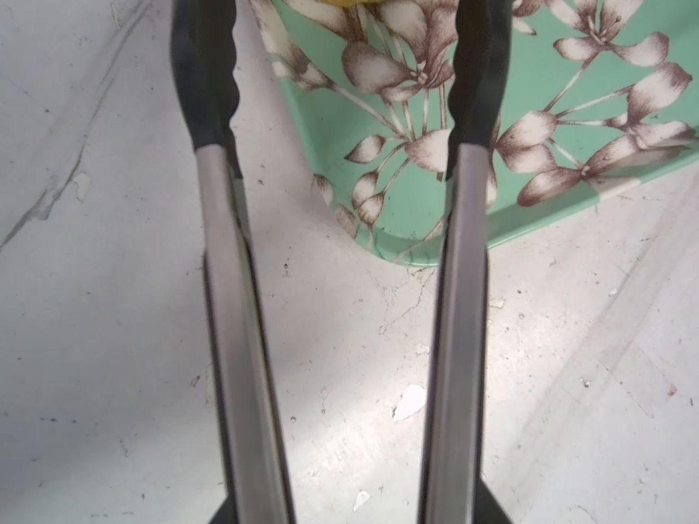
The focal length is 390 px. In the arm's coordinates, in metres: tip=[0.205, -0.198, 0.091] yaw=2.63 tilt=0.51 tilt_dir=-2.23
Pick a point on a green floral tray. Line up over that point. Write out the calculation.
Green floral tray: at (669, 53)
Where the gripper would land: (343, 397)
Gap right in the picture: about 0.150 m
Gap up in the picture: about 0.145 m
Picture right, in the arm's axes = (cos(yaw), sin(yaw)) = (cos(2.63), sin(2.63)) = (-0.872, 0.490)
Picture up, in the arm's axes = (-sin(yaw), cos(yaw)) = (-0.490, -0.872)
Move = gap right * picture right + gap up * picture up = 0.150 * (-0.872, 0.490) + 0.145 * (-0.490, -0.872) = (-0.202, -0.053) m
Goal = tip + move = (0.205, -0.198) + (-0.202, -0.053) = (0.003, -0.251) m
Distance to move = sqrt((-0.202)^2 + (-0.053)^2) = 0.209 m
Lined up before the move (within 0.02 m)? 0.209 >= 0.02, so no
